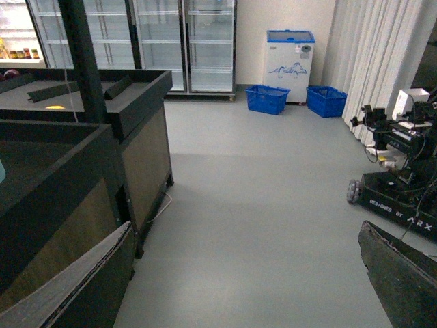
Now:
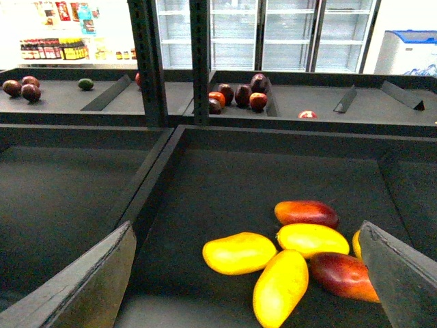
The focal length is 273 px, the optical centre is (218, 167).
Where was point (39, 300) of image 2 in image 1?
on the gripper
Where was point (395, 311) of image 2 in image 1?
on the gripper
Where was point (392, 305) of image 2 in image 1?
on the gripper
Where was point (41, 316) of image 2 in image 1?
on the gripper
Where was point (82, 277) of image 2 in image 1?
on the gripper
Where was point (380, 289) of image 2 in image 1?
on the gripper
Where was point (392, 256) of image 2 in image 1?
on the gripper
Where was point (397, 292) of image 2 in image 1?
on the gripper
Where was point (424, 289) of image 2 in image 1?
on the gripper
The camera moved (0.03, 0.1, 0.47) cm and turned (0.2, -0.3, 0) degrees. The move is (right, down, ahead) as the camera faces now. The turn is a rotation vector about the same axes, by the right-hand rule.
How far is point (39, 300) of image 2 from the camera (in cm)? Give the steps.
Match in image 1: it moves with the camera, so can't triangulate
Depth ≈ 6.2 cm
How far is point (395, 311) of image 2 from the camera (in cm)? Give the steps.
Match in image 1: it moves with the camera, so can't triangulate
Depth ≈ 8.3 cm
